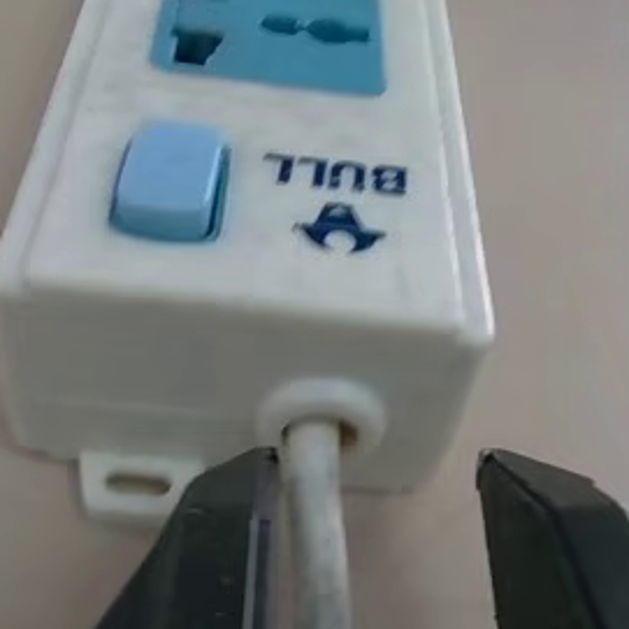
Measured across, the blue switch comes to 1 centimeter.
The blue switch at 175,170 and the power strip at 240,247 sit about 1 centimeter from each other.
